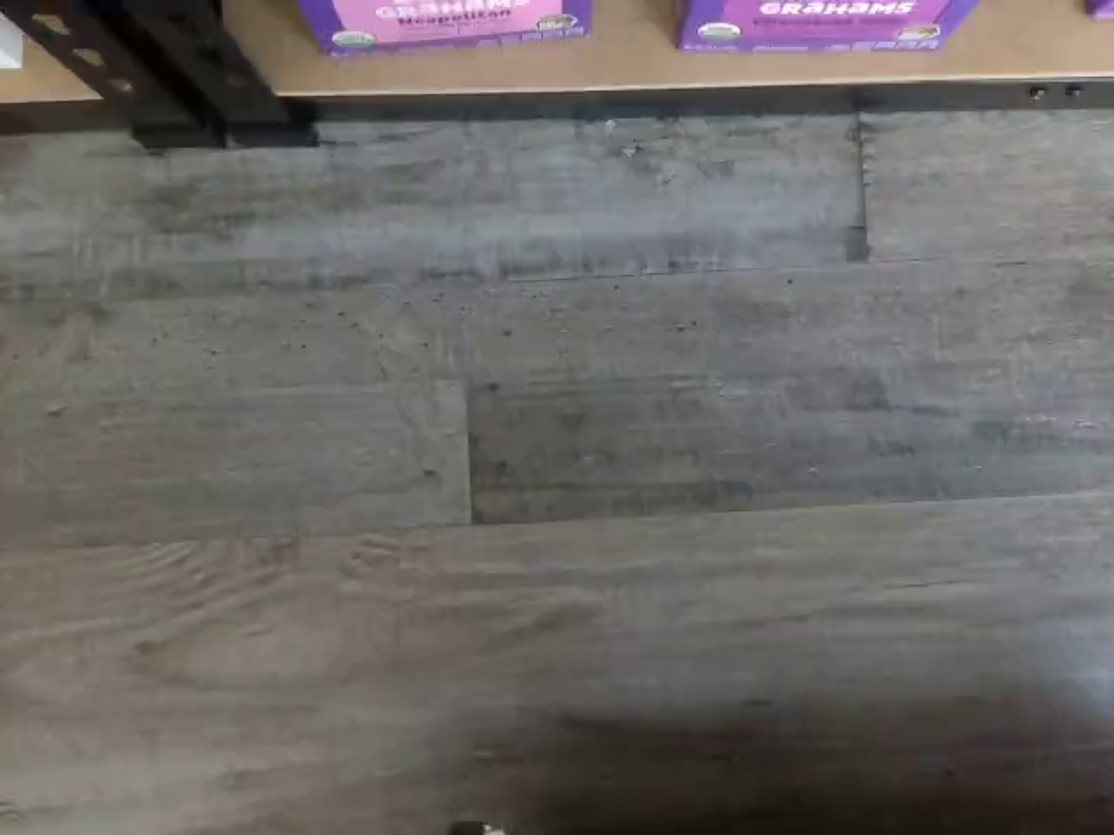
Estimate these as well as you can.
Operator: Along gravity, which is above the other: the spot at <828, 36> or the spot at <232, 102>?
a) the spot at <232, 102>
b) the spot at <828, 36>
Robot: b)
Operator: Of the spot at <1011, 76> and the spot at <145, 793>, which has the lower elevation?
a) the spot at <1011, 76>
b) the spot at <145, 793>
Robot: b)
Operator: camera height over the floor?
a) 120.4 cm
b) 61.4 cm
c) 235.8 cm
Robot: b)
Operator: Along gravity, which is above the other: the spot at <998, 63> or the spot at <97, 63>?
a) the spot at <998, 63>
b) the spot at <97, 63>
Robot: b)
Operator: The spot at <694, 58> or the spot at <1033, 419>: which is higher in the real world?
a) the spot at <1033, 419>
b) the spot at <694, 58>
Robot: b)
